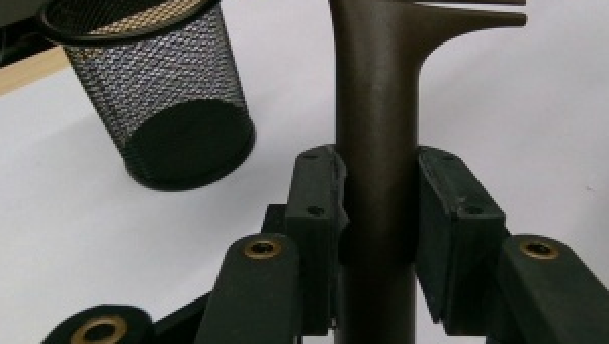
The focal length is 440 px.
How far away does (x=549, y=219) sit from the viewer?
214 mm

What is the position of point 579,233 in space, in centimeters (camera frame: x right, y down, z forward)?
(13.7, 3.1, 20.6)

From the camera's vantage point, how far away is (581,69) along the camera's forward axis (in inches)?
11.86

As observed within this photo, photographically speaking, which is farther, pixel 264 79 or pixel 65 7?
pixel 264 79

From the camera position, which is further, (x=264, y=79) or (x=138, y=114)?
(x=264, y=79)

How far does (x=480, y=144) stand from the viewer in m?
0.258

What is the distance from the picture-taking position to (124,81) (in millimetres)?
212

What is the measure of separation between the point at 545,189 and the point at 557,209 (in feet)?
0.050

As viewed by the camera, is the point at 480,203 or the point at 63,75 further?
the point at 63,75

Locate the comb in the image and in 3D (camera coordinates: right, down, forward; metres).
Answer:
(377, 144), at (0.015, -0.005, 0.086)

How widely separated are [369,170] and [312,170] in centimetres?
1.1

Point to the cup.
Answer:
(152,71)

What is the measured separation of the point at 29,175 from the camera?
11.39 inches

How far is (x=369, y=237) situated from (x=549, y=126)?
0.229m

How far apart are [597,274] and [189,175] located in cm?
21.6

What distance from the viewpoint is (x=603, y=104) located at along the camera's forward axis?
0.272m

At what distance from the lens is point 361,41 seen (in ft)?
0.279

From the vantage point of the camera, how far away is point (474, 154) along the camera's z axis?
25.3cm

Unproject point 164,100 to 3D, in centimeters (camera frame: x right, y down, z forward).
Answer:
(-6.7, -3.5, 22.1)
